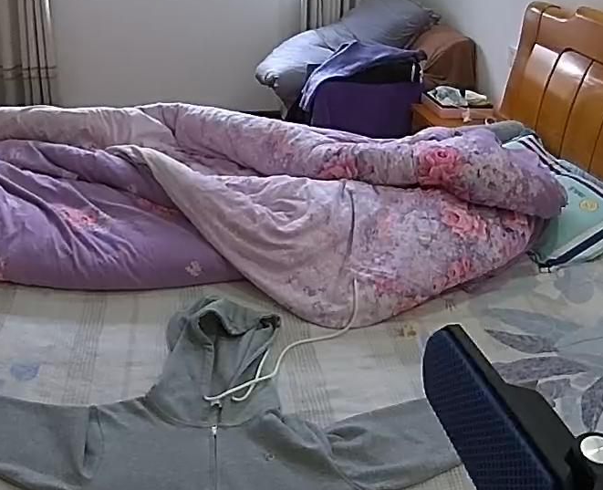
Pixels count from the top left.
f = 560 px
<question>Depth check: is the spot at (232, 95) in front of the striped pillow at (588, 215) from the camera's point of view?</question>
<answer>No</answer>
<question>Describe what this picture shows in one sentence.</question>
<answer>A grey zip-up hoodie is laid out on a bed in front of a rumpled purple floral quilt, with a dark gripper finger reaching in at the lower right.</answer>
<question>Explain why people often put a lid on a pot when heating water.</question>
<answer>A lid traps heat and steam, so the water boils faster.</answer>
<question>When you look at this photo, can you tell me which of the two, the spot at (77, 477) or the purple quilt at (246, 215), is positioned farther away from the camera that took it? Tell me briefly.</question>
<answer>The farther one is the purple quilt at (246, 215).</answer>
<question>Tell me how far into the scene the white drawcord at (246, 386) sits, measured from the camera. No need to be exact. Tell me briefly.</question>
<answer>Around 101 centimeters.</answer>
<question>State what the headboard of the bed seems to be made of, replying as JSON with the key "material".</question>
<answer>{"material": "wood"}</answer>
<question>What's the distance from my viewpoint to the hood at (221, 329)? No need to be exact. Tell me briefly.</question>
<answer>Maybe 112 centimeters.</answer>
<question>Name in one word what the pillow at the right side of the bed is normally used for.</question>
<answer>Sleeping</answer>
